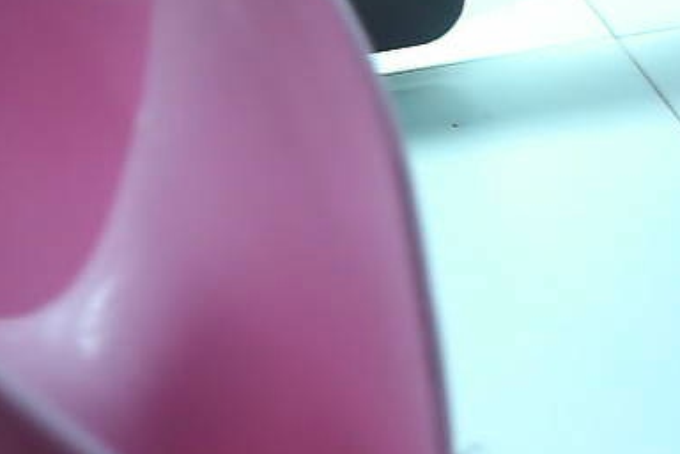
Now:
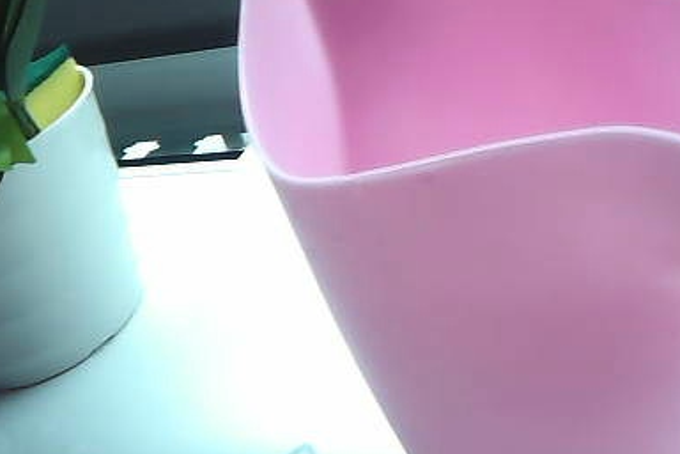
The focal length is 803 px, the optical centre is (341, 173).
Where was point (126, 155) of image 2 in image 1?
out of view
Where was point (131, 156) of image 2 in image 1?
out of view
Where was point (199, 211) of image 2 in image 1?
out of view
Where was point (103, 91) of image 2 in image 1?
out of view
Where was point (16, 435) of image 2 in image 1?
out of view
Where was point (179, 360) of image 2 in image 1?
out of view
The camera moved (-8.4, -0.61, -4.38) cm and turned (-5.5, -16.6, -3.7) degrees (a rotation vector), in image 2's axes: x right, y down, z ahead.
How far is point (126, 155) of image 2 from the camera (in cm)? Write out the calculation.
Match in image 1: out of view, so can't triangulate
Depth: about 74.7 cm
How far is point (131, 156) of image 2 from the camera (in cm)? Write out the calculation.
Match in image 1: out of view, so can't triangulate
Depth: about 73.8 cm
